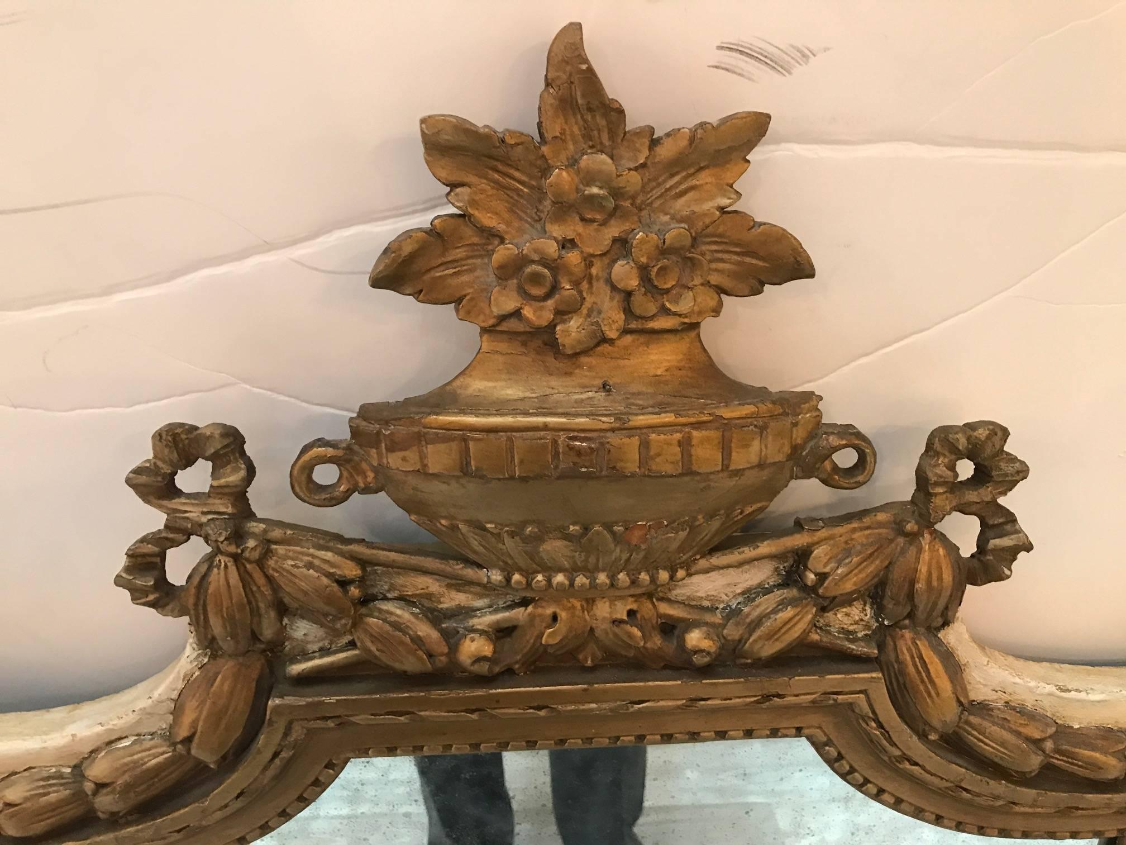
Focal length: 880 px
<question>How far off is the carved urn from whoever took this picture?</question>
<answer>Approximately 466 millimetres.</answer>
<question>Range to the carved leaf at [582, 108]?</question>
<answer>Roughly 451 millimetres from the viewpoint.</answer>
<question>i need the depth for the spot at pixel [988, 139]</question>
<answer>About 513 millimetres.</answer>
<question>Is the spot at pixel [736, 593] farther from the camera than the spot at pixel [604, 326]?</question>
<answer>Yes.</answer>
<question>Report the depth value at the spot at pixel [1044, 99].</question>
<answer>I'd say 509 millimetres.</answer>
